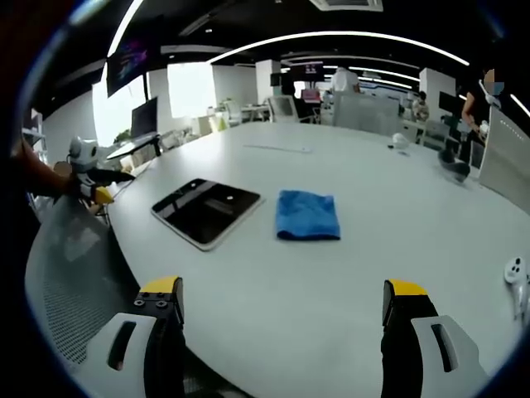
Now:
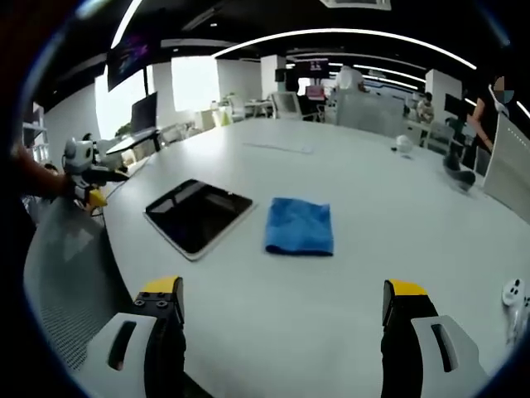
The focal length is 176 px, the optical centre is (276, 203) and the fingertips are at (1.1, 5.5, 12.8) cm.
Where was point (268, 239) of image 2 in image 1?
[279, 226]
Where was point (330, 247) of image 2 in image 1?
[336, 231]
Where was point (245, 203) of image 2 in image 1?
[252, 199]
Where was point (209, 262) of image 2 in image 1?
[221, 252]
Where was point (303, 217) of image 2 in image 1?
[309, 207]
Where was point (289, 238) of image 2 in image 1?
[298, 225]
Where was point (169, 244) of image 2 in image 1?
[180, 237]
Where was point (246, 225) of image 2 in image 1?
[255, 217]
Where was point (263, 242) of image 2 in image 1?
[274, 229]
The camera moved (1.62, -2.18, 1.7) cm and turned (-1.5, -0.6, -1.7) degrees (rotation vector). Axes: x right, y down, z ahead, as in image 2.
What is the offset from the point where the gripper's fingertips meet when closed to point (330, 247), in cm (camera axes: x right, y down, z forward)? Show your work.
Same point in image 1: (336, 231)
Lens distortion: small
Corrected for the turn = (336, 231) rotated by (1.5, 0.6, 1.7) degrees = (337, 228)
Disparity in y = 228 - 247 = -19 px
Pixels from centre = 228 - 203 = 25 px
Depth = (focal length * move down - pixels from centre * move ahead) / disparity = (176 * (-2.18) - 25 * 1.7) / (-19) = (-383.68 - 42.5) / (-19) = -426.18 / (-19) = 22.4 cm
Right of the camera ≈ 7.1 cm
Down from the camera ≈ 6.0 cm
From the fingertips = (right, down, depth) - fingertips = (7.1, 6.0, 22.4) - (1.1, 5.5, 12.8) = (6.0, 0.5, 9.6) cm
Between the fingers? no
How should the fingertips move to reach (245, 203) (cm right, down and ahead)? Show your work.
Same point in image 1: (252, 199)
Lens distortion: small
Corrected for the turn = (252, 199) rotated by (1.5, 0.6, 1.7) degrees = (254, 194)
Disparity in x = 254 - 245 = 9 px, too small to triangulate
Estimated depth ≈ 32.7 cm
Right of the camera ≈ -5.9 cm
Down from the camera ≈ 0.1 cm
From the fingertips = (right, down, depth) - fingertips = (-5.9, 0.1, 32.7) - (1.1, 5.5, 12.8) = (-7.0, -5.4, 19.9) cm
Between the fingers? no
